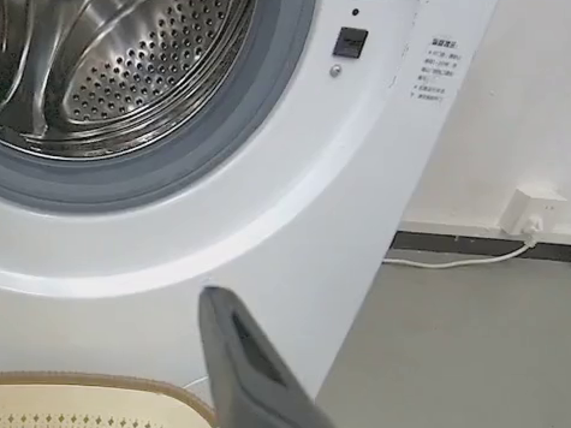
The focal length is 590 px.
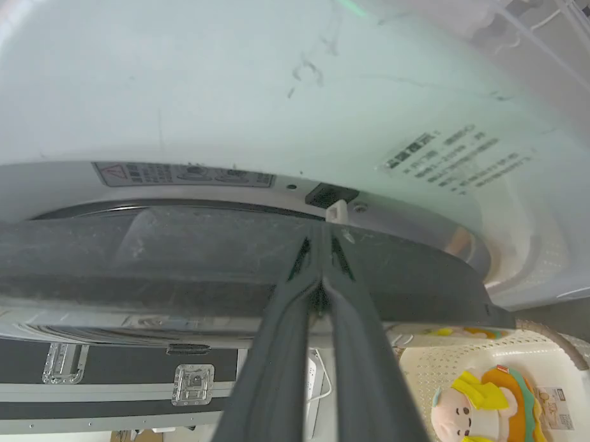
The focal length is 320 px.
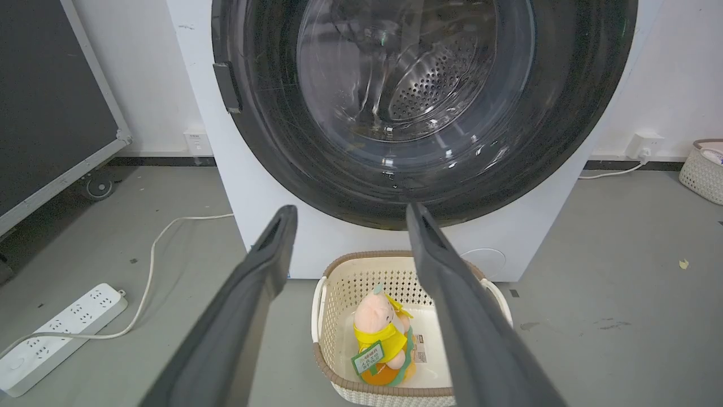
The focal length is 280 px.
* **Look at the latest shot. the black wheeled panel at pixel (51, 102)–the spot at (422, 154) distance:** 102.7 centimeters
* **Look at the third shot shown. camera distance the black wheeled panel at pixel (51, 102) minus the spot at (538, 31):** 40.7 centimeters
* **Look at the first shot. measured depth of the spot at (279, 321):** 59.7 centimeters
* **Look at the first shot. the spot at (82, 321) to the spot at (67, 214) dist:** 10.7 centimeters
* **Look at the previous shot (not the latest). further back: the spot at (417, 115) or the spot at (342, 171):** The spot at (342, 171)
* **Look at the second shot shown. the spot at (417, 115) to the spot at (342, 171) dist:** 3.1 centimeters
